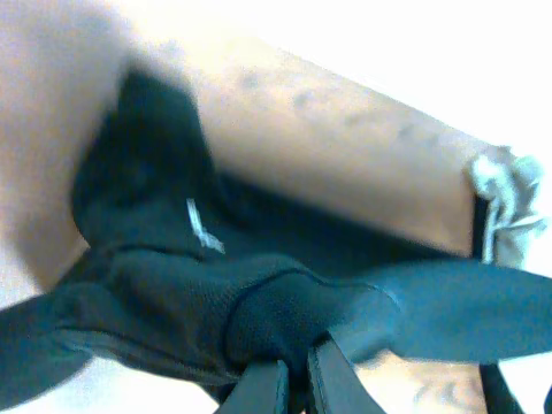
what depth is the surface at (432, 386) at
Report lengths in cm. 60.2 cm
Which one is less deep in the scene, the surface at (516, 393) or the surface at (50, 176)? the surface at (50, 176)
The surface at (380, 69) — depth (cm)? 65.3 cm
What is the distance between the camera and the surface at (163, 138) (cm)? 44.0 cm
